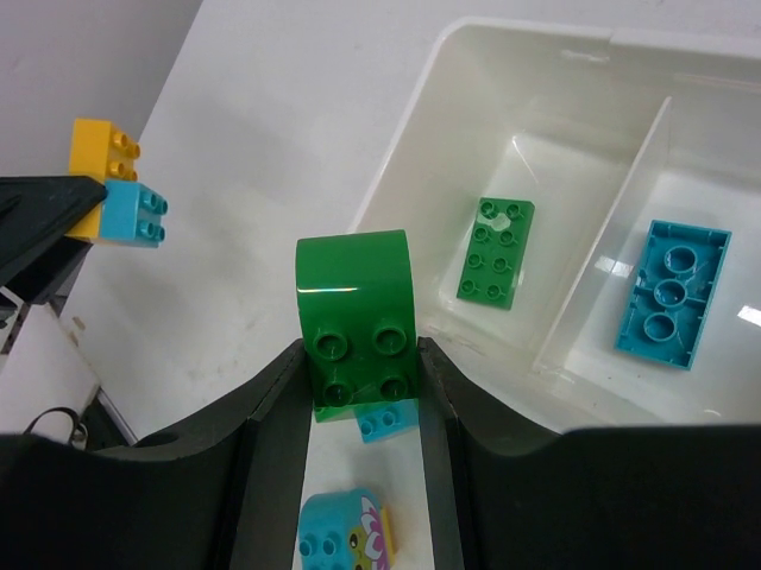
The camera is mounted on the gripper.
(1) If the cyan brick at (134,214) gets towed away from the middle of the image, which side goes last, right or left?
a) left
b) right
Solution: b
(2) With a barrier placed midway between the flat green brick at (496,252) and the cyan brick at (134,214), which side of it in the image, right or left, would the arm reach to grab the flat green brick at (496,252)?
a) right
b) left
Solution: a
